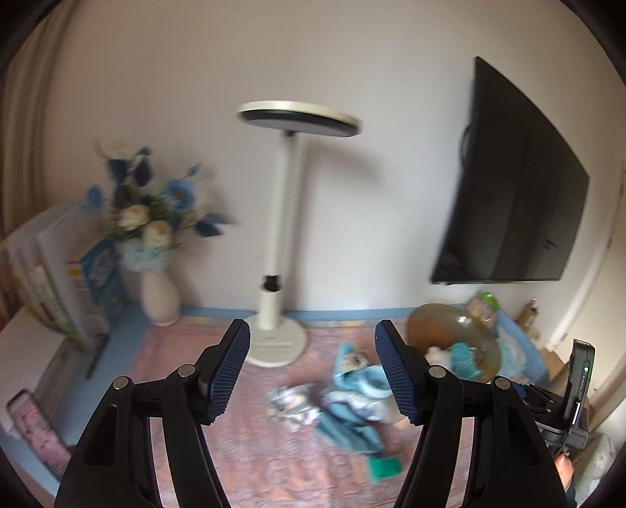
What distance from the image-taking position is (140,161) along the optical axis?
35.1 cm

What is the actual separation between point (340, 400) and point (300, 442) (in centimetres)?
9.7

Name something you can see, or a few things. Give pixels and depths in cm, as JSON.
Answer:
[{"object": "bowl", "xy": [442, 325], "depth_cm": 55.3}, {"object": "white desk lamp", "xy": [278, 340], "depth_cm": 48.0}, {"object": "dark TV", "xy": [509, 195], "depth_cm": 43.9}]

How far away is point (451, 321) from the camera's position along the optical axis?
1.794 ft

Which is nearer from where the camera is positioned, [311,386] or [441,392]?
[441,392]

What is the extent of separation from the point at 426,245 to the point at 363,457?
0.513 metres

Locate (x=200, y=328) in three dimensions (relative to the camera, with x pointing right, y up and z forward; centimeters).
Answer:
(-25.3, -16.8, 48.4)

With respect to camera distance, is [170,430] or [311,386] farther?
[311,386]

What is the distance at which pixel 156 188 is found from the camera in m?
0.413

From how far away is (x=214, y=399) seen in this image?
0.211ft

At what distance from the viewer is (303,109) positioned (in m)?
0.236

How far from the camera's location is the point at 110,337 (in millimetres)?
393

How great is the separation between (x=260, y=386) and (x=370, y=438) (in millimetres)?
218

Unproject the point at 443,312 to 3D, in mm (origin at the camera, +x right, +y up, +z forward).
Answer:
(344, -152, 555)

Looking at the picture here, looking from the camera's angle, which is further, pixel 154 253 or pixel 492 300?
pixel 492 300

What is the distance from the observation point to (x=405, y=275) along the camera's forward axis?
617 mm

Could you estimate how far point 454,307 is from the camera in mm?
550

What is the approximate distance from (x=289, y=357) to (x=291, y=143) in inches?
15.49
